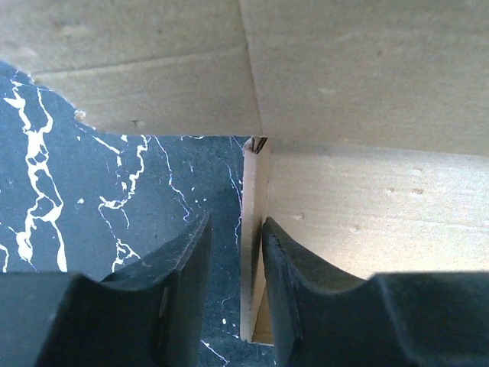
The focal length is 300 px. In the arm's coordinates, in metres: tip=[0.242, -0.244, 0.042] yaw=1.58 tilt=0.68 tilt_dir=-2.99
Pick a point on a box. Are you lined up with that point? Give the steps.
Box: at (365, 95)
Spot straight below the gripper: (241, 209)
Offset right in the picture ≈ 0.042 m
Offset up in the picture ≈ 0.055 m
Picture right, in the arm's axes = (cos(yaw), sin(yaw)) = (cos(1.58), sin(1.58)) = (-0.009, 1.000)
Picture up, in the arm's axes = (-sin(yaw), cos(yaw)) = (-1.000, -0.009)
Move = offset right × picture right + offset up × picture up = 0.042 × (-0.009, 1.000) + 0.055 × (-1.000, -0.009) = (-0.055, 0.042) m
New position = tip + move = (0.242, -0.244) + (-0.055, 0.042) = (0.187, -0.202) m
Distance to move = √((-0.055)² + 0.042²) = 0.069 m
Lined up (within 0.02 m)? 0.069 ≥ 0.02, so no
